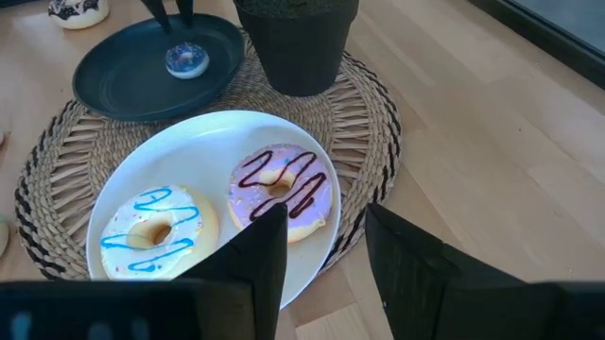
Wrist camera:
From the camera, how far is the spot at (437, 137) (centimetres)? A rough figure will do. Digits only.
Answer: 30
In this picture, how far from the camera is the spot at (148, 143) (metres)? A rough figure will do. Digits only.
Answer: 0.28
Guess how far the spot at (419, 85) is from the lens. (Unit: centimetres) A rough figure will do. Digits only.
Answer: 35
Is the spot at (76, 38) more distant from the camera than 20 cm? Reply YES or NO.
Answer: YES.
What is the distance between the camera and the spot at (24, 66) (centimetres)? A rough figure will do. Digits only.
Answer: 43
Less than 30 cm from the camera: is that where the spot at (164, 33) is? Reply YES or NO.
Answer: NO.
